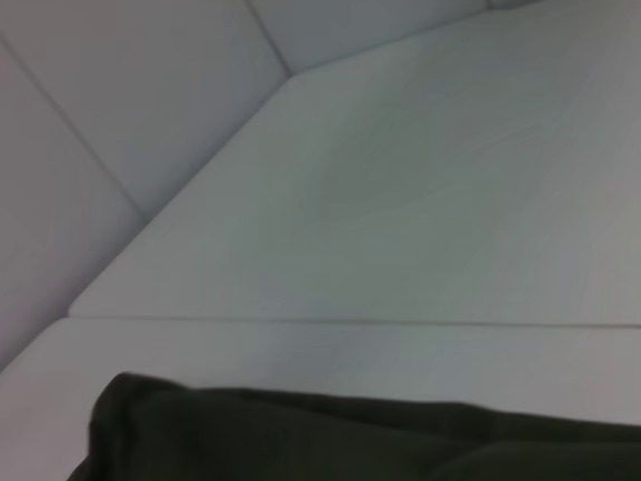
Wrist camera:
The camera is separated from the shirt at pixel 374,456 by 405 mm.
The camera's distance to pixel 373,119 comes out to 831 mm.
Seen from the camera, pixel 276,387 lies at a depth of 510 mm.
The straight-line distance between pixel 32,279 and the shirt at pixel 374,456 is 610 mm.
The real-world distance between pixel 373,119 and pixel 504,80 is approximately 171 mm.
The camera sees pixel 32,279 at a depth of 864 mm.
